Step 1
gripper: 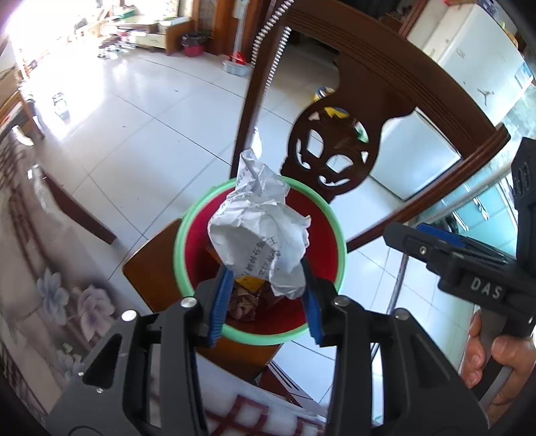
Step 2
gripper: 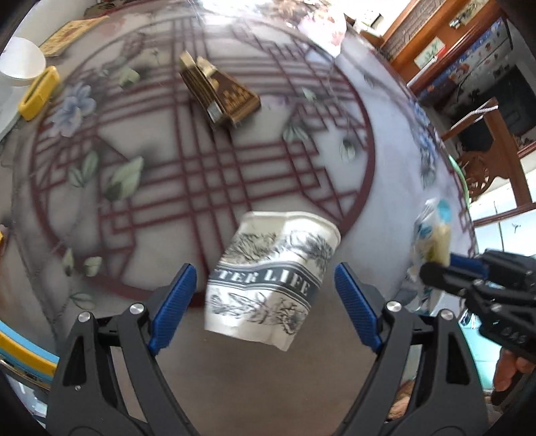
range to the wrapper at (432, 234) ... 108 mm
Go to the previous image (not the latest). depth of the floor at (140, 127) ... 1116 mm
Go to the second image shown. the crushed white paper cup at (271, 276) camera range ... 108 mm
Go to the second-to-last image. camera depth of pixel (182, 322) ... 64 mm
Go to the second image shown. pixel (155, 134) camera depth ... 153 mm
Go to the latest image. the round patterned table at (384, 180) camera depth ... 205 mm
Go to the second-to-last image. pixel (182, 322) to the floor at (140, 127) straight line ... 1457 mm
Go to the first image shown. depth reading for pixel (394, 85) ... 215 mm
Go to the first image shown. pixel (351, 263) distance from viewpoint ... 1041 mm
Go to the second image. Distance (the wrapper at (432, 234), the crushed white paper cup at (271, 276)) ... 114 mm
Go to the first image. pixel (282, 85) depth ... 1616 mm
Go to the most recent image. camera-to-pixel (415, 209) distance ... 210 mm
